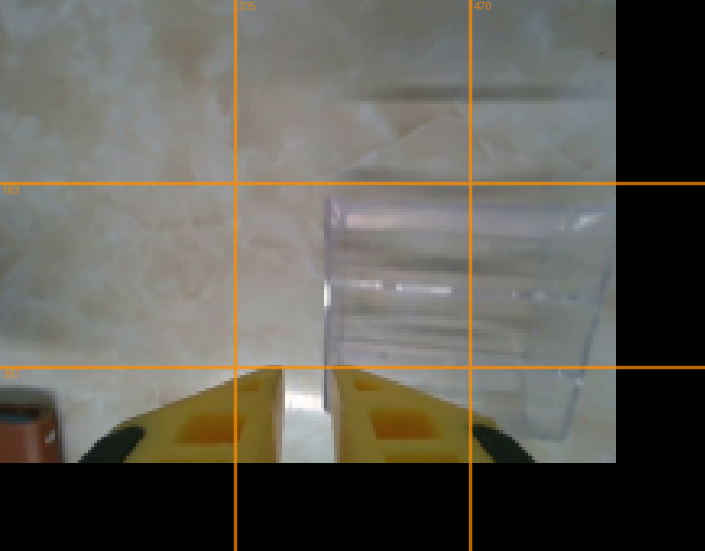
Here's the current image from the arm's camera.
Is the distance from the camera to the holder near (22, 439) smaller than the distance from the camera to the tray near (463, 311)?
No

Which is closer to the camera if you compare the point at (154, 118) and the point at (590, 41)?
point at (590, 41)

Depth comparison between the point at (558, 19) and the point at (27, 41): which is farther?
point at (27, 41)

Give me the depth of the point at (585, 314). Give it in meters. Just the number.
0.194

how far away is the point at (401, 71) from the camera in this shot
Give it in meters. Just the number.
0.194

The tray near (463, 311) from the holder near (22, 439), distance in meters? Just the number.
0.284

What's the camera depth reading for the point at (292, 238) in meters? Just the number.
0.216

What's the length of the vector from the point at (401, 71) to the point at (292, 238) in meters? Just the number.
0.103

